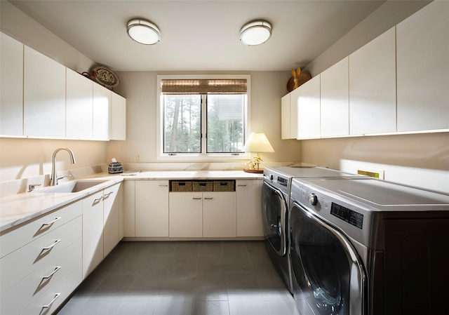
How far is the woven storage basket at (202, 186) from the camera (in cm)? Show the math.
Endpoints: (192, 186), (212, 186)
Real span: about 26.1 cm
Span in pixels = 212 - 192 = 20 px
Focal length: about 180 px
Depth = focal length * real span / span in pixels = 180 * 26.1 / 20 = 234.9 cm
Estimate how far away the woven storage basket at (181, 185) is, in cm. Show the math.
Endpoints: (169, 186), (192, 186)
Real span: about 28.9 cm
Span in pixels = 192 - 169 = 23 px
Depth = focal length * real span / span in pixels = 180 * 28.9 / 23 = 226.2 cm
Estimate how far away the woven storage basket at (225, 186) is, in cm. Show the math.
Endpoints: (212, 185), (235, 185)
Real span: about 28.9 cm
Span in pixels = 235 - 212 = 23 px
Depth = focal length * real span / span in pixels = 180 * 28.9 / 23 = 226.2 cm
